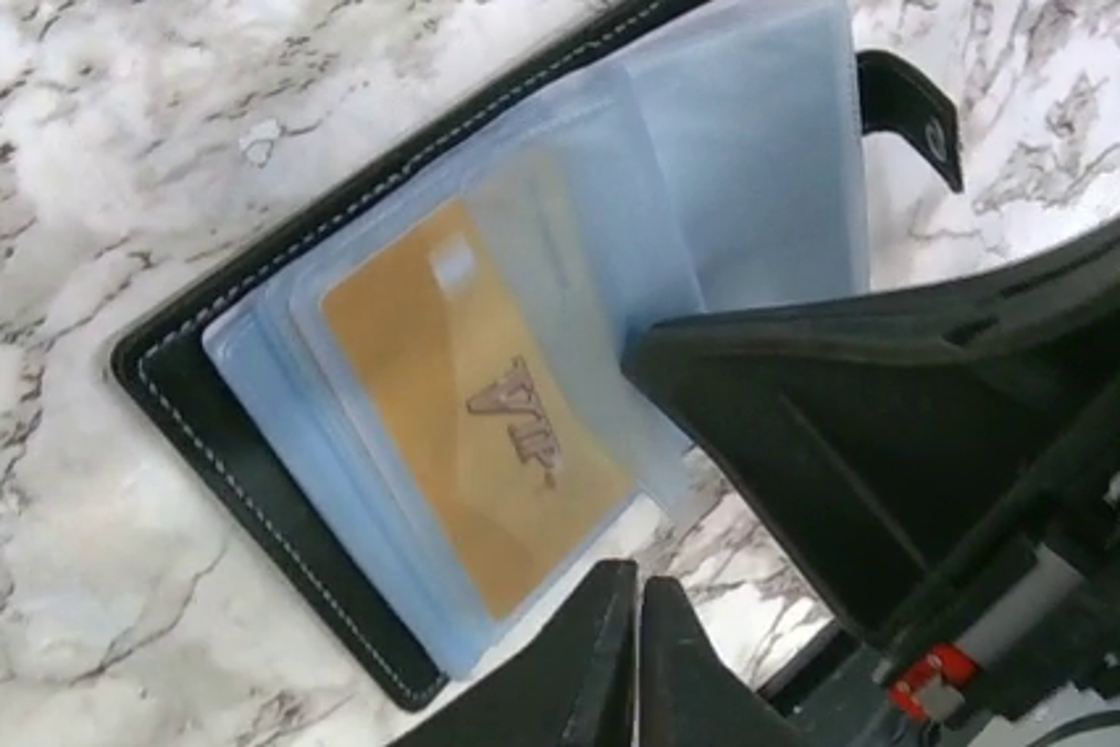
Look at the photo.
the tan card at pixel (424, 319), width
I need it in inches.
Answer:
1.4 in
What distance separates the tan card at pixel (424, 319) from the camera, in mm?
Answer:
183 mm
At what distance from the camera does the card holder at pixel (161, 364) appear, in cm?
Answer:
16.0 cm
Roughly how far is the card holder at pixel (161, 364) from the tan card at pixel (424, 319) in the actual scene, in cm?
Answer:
4.4 cm
